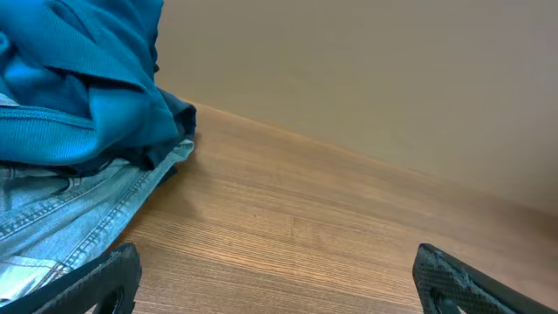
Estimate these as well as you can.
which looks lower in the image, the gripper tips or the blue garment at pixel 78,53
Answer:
The gripper tips.
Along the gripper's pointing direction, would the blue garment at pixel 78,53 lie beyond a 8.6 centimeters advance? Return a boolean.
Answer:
True
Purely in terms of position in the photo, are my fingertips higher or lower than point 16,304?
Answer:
Higher.
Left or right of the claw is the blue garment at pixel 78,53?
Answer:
Left.
